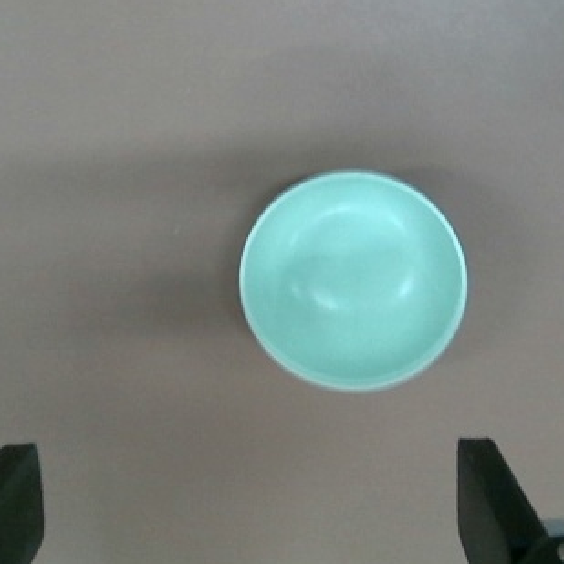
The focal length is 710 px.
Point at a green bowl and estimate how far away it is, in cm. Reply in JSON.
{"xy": [355, 267], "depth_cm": 45.9}
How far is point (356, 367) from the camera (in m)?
0.448
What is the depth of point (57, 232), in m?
0.481
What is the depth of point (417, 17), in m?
0.432
